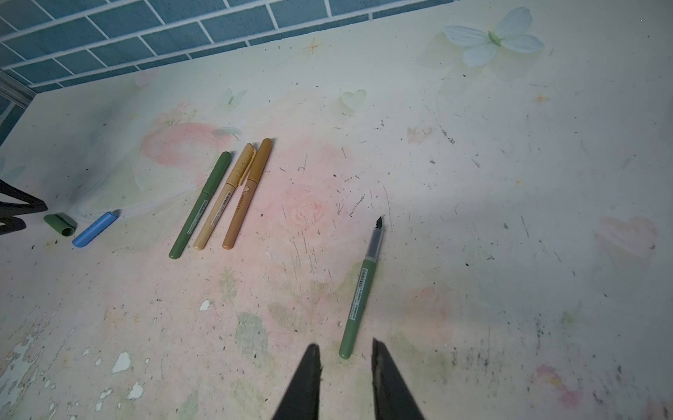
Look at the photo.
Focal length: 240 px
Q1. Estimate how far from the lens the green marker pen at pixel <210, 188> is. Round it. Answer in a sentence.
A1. Looking through the camera, the green marker pen at pixel <210, 188> is about 0.30 m away.

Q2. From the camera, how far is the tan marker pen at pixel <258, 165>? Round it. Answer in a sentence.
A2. The range from the camera to the tan marker pen at pixel <258, 165> is 0.29 m.

